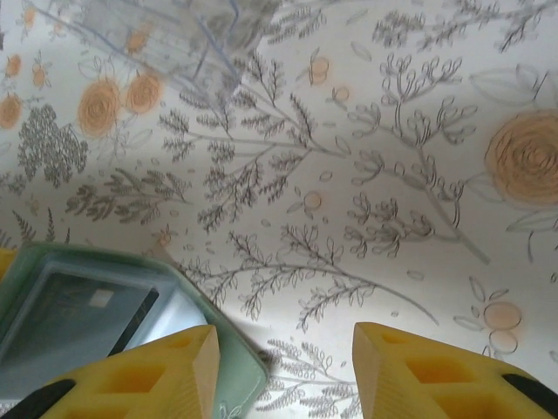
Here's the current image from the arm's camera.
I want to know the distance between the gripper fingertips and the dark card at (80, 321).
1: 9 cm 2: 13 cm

2: 13 cm

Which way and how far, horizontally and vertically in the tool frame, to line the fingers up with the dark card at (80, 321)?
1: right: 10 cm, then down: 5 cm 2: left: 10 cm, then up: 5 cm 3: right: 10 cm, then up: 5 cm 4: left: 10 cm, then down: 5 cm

4: left: 10 cm, then down: 5 cm

